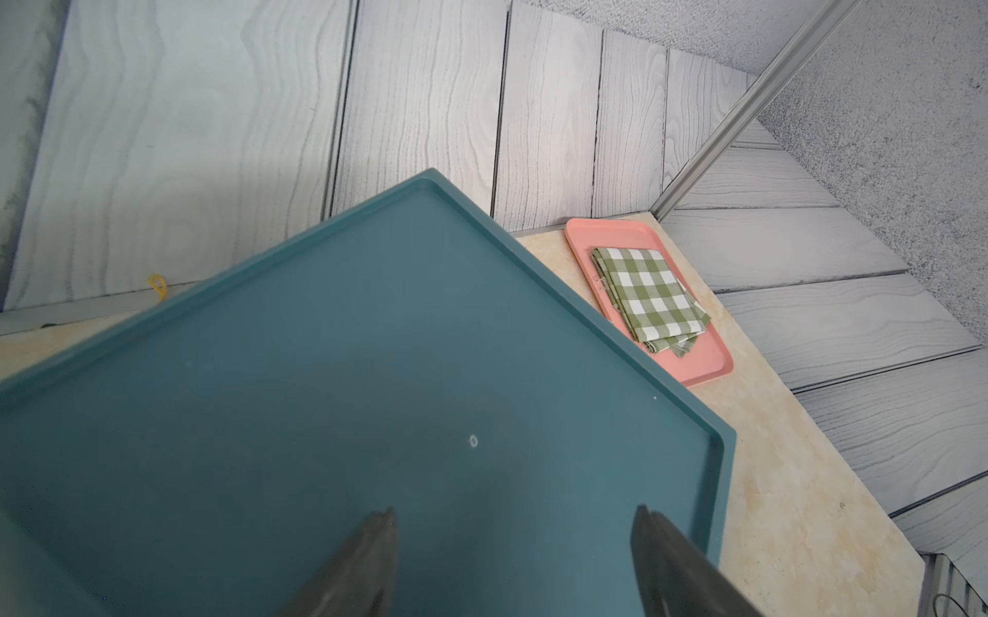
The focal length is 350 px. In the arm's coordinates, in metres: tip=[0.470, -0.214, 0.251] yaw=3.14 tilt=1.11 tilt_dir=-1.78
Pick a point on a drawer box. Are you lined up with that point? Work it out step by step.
Drawer box: at (320, 399)
Spot straight below the gripper: (479, 532)
Offset right in the picture ≈ -0.058 m
Offset up in the picture ≈ 0.036 m
Picture right, in the arm's axes = (cos(yaw), sin(yaw)) = (cos(3.14), sin(3.14)) = (-1.000, 0.002)
Picture up, in the arm's axes = (-sin(yaw), cos(yaw)) = (-0.002, -1.000)
Move = offset right × picture right + offset up × picture up = -0.058 × (-1.000, 0.002) + 0.036 × (-0.002, -1.000) = (0.058, -0.036) m
Goal = tip + move = (0.470, -0.214) + (0.058, -0.036) = (0.528, -0.250) m
Length of the move = √(0.058² + (-0.036)²) = 0.068 m
Lined up (within 0.02 m)? 0.068 ≥ 0.02, so no
